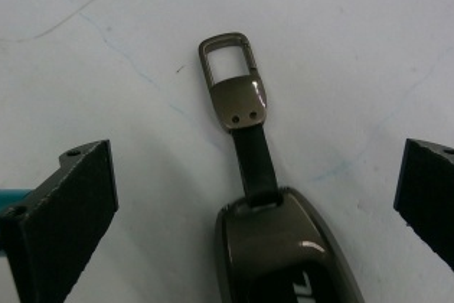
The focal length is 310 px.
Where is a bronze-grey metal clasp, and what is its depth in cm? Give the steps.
Pixel: (238, 94)
Edge pixels: (209, 88), (258, 73)
Apparent size = sqrt((258 - 209)**2 + (88 - 73)**2) = 51 px
Physical size ~ 1.9 cm
Distance from the camera = focal length * physical size / apparent size = 310 * 1.9 / 51 = 11.5 cm
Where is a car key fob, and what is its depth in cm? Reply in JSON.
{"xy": [284, 273], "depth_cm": 9.2}
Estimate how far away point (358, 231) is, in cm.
11.0
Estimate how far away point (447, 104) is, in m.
0.121
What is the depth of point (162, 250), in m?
0.112
